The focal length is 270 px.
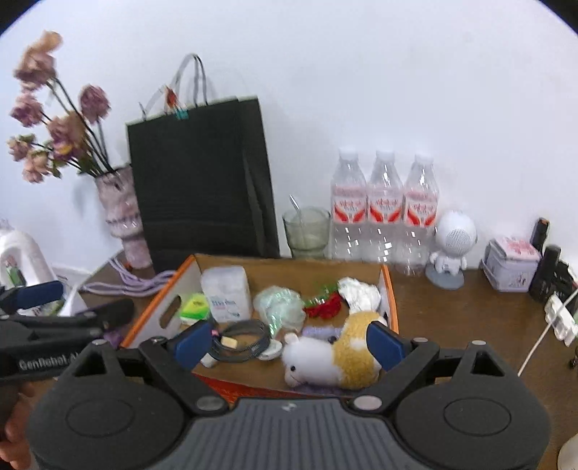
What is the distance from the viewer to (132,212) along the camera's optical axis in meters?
0.48

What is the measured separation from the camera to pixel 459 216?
0.39m

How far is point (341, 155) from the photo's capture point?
0.40 meters

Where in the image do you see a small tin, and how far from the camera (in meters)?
(511, 266), 0.371 meters

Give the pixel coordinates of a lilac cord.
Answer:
[133,282]

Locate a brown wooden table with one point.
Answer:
(451, 313)

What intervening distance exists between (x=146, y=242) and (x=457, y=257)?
23.74 inches

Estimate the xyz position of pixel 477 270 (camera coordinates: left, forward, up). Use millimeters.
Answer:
(-389, 461, -21)

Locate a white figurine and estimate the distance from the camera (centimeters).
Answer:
(451, 250), 40.5 centimeters

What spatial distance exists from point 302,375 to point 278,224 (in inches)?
12.92

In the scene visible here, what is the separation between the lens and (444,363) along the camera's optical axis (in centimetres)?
7.8

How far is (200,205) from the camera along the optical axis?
16.84 inches

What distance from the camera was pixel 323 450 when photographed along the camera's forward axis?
0.135 ft

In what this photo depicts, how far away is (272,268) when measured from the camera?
0.43m

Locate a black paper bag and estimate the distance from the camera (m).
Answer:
(202, 180), 0.403 m

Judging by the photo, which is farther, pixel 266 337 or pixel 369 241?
pixel 369 241

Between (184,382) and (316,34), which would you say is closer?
(184,382)

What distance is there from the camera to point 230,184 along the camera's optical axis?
0.39 metres

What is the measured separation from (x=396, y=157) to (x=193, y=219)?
0.36 m

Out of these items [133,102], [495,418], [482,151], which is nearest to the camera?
[495,418]

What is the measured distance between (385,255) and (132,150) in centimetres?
50.7

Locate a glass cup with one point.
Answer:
[307,231]

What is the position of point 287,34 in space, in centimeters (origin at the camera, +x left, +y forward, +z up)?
(0.5, 32.8, 37.5)
